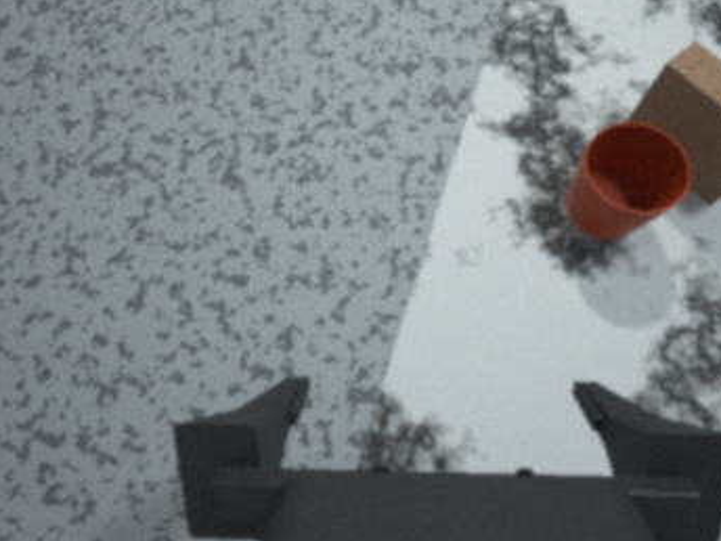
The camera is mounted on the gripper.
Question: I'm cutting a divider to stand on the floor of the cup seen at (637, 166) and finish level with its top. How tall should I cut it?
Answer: 44 mm

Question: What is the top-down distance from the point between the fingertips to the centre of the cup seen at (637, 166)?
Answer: 151 mm

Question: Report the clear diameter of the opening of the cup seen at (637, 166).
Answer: 50 mm

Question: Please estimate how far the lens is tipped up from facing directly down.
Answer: 19°

